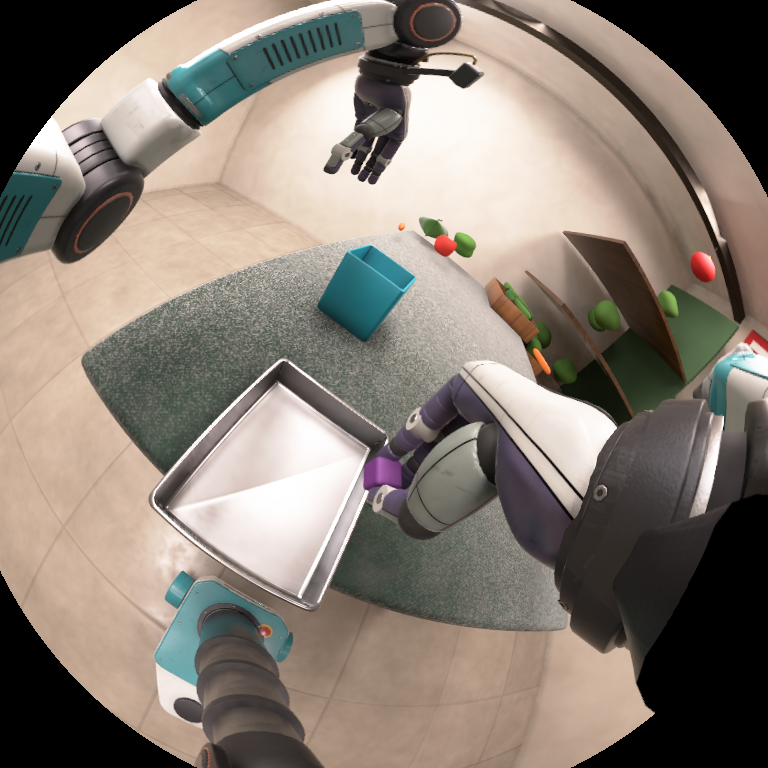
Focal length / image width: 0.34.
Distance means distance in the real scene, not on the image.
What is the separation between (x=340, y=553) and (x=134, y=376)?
1.052 feet

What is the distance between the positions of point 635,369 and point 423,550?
9.177 feet

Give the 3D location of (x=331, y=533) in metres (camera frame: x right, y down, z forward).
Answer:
(-0.060, 0.170, 0.255)

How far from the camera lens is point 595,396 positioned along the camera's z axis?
80.56 inches

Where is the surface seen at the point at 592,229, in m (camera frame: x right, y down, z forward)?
(2.070, -1.534, 1.626)

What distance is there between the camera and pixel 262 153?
2018 mm

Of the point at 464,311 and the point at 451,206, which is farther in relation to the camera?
the point at 451,206

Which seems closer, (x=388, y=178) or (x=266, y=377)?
(x=266, y=377)

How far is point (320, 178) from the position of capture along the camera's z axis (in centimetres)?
214.3

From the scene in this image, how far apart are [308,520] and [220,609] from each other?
609 mm

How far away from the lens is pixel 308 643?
59.0cm

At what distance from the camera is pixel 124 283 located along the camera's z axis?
92.8cm

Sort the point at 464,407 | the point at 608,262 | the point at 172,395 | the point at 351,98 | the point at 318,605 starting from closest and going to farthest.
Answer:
1. the point at 464,407
2. the point at 318,605
3. the point at 172,395
4. the point at 608,262
5. the point at 351,98

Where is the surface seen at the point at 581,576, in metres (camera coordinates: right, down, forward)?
(0.039, 0.038, 0.030)

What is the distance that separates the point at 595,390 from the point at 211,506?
306.5 centimetres

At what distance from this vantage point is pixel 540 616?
0.308 meters

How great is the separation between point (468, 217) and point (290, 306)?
93.61 inches

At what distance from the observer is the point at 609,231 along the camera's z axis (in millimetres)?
1547

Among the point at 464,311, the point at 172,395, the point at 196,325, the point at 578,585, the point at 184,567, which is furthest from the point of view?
the point at 464,311

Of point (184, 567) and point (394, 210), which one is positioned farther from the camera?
point (394, 210)

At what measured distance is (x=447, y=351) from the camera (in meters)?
0.718

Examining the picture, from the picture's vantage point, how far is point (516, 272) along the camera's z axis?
2199mm

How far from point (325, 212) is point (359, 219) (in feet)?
1.392
